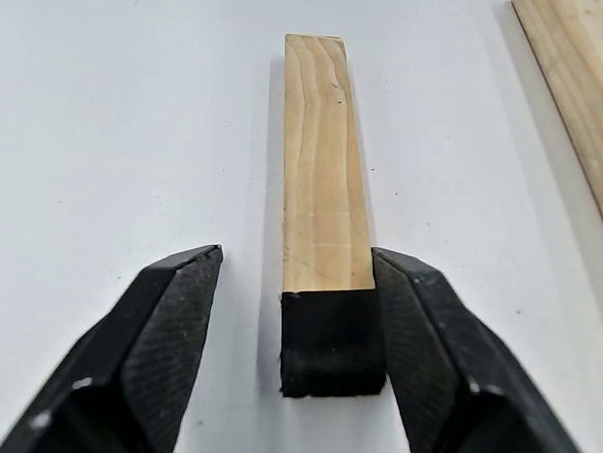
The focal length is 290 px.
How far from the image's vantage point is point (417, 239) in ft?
0.378

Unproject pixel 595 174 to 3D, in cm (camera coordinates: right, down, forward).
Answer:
(12.5, -2.2, 12.5)

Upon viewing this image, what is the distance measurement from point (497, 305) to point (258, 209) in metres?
0.095

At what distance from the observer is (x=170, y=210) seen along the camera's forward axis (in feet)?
0.376

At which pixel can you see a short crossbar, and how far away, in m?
[323,201], 0.104 m

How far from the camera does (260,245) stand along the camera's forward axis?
0.364ft

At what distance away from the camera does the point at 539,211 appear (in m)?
0.122

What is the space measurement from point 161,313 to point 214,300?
0.040 meters

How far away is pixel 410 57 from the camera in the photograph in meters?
0.158

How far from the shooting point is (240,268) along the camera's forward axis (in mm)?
106

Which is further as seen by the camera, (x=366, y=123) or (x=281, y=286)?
(x=366, y=123)

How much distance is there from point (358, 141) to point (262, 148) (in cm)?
4.3

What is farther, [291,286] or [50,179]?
[50,179]

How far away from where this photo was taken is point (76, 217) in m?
0.111

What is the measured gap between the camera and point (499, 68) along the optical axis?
16.0cm

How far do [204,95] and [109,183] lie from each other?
5.8 cm

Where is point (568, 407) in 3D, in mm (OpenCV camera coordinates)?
(86, 58, 91)

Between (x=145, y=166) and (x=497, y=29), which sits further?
(x=497, y=29)
